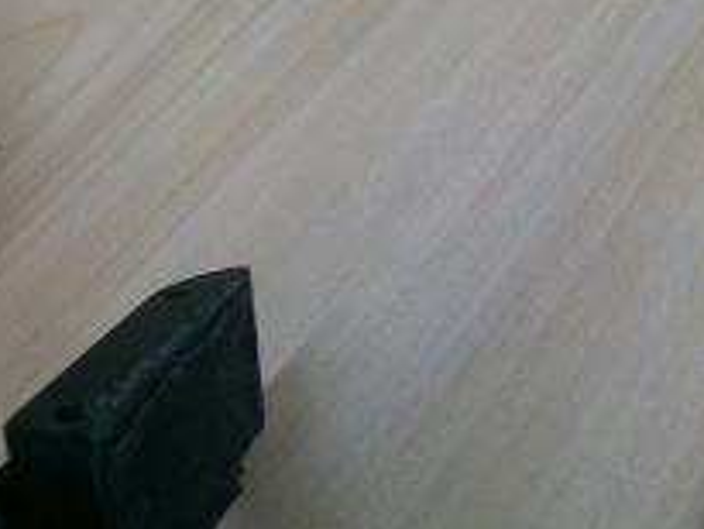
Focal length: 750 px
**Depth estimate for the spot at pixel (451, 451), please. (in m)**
0.103 m.

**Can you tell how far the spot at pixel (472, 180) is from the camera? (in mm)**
It's 123 mm away.

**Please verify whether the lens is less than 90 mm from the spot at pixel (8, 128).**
no

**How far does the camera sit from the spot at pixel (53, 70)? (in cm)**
The depth is 14.7 cm.

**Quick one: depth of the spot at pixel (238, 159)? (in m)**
I'd estimate 0.132 m.

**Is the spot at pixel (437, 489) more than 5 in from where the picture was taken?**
no

